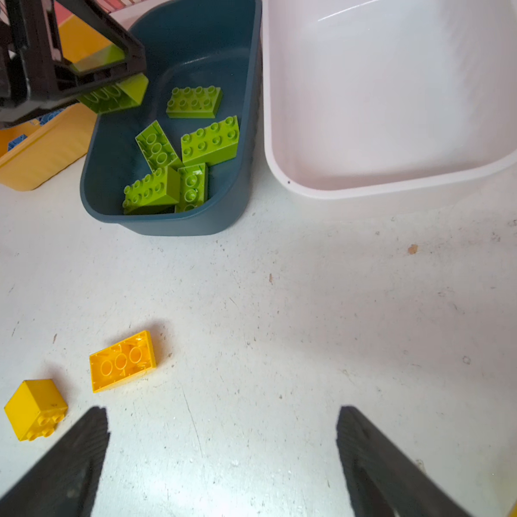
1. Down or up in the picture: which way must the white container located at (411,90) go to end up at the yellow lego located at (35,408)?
Down.
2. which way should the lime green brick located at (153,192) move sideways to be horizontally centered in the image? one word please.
Right.
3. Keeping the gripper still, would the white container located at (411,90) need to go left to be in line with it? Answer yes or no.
Yes.
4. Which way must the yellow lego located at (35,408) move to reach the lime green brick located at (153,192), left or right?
Right.
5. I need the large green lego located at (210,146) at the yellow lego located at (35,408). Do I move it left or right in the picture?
Left.
